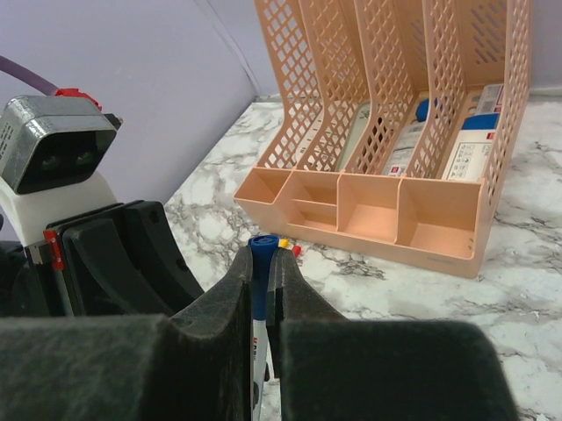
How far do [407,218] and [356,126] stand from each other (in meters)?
0.194

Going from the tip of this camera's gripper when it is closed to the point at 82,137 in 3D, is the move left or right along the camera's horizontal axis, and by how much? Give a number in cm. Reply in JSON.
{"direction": "left", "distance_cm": 8.6}

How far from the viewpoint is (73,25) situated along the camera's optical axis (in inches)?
24.44

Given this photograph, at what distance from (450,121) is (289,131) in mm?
304

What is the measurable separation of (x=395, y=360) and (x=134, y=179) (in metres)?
0.807

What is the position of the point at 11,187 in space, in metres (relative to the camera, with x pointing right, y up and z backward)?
(-0.123, 0.011, -0.155)

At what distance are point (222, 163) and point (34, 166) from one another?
2.075ft

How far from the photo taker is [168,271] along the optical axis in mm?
193

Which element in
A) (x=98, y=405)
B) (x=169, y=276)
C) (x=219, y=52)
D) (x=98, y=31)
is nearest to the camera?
(x=98, y=405)

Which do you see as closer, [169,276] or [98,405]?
[98,405]

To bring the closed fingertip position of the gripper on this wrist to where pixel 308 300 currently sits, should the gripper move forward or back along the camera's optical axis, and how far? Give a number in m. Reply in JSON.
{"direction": "back", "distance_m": 0.061}

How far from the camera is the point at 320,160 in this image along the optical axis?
0.535 meters

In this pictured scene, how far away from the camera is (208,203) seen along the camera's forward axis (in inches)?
27.79

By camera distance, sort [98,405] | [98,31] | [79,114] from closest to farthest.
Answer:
[98,405], [79,114], [98,31]

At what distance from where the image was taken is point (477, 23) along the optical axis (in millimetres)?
453

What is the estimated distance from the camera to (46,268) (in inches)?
6.53

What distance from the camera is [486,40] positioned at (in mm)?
466

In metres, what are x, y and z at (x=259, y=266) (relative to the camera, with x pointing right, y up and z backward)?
(-0.009, -0.020, -0.129)

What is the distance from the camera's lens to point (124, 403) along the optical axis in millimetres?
30

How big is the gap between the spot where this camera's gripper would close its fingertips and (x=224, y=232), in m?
0.483

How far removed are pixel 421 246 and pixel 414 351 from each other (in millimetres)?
420

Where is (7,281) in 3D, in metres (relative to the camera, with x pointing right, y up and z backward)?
(-0.154, -0.039, -0.192)

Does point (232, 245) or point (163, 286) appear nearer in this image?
point (163, 286)

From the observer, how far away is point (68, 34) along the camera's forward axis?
0.619 meters

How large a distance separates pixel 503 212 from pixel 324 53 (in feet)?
1.079

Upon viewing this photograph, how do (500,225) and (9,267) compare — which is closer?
(9,267)

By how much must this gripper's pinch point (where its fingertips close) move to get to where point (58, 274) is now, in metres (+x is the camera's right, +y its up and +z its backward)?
(-0.103, -0.012, -0.018)
